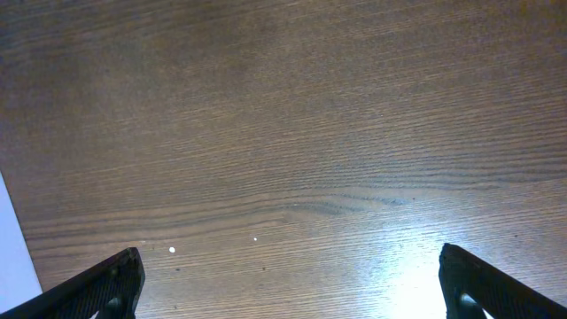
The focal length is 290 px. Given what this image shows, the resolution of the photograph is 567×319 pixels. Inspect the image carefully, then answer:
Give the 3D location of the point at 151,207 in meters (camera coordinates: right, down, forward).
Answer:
(-0.112, 0.043, 0.248)

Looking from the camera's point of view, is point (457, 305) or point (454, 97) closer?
point (457, 305)

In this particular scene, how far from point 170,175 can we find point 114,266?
0.17 m

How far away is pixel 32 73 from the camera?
241 millimetres

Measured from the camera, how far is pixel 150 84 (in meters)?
0.24

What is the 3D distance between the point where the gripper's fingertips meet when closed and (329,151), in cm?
14.8

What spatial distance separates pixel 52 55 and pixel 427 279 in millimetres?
366

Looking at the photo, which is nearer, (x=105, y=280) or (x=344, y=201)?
(x=105, y=280)

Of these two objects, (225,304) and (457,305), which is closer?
(457,305)

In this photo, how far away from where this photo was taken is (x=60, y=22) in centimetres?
23.5

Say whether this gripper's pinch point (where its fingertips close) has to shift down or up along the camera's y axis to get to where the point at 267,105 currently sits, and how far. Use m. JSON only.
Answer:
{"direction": "up", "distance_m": 0.078}

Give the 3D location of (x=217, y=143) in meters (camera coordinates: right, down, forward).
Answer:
(-0.052, -0.012, 0.238)

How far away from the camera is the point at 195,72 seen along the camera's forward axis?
0.761 ft

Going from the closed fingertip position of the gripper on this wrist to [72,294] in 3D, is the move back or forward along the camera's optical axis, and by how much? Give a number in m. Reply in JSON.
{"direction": "back", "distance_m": 0.029}

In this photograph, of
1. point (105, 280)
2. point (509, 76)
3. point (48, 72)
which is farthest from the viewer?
point (48, 72)

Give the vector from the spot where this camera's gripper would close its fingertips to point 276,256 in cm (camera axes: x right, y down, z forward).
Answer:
(-0.3, 4.9, 15.1)

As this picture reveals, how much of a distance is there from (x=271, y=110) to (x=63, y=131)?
18.1cm

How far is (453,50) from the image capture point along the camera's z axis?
0.712ft

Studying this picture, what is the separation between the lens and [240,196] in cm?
24.2

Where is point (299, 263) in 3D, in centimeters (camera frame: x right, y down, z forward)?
(1.6, 9.0, 24.5)

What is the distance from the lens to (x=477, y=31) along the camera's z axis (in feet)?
0.70

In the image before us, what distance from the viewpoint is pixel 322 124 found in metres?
0.23

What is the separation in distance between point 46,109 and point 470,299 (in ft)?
1.03

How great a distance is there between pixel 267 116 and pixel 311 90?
0.04 m

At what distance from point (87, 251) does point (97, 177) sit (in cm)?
7.0

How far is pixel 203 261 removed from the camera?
0.824ft

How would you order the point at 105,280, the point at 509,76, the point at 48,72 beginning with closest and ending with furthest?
the point at 105,280 → the point at 509,76 → the point at 48,72
